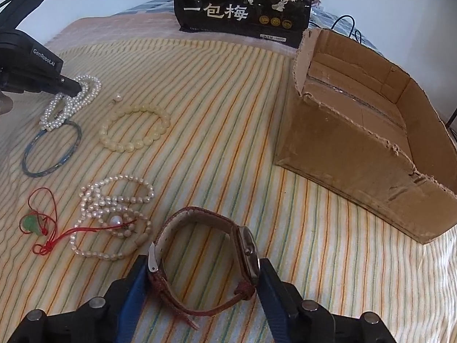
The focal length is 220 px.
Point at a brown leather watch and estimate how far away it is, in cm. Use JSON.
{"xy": [245, 256], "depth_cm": 10.3}
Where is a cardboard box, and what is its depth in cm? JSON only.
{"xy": [361, 130], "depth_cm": 8.6}
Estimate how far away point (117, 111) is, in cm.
18.6
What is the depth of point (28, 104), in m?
0.21
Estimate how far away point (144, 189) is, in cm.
14.6
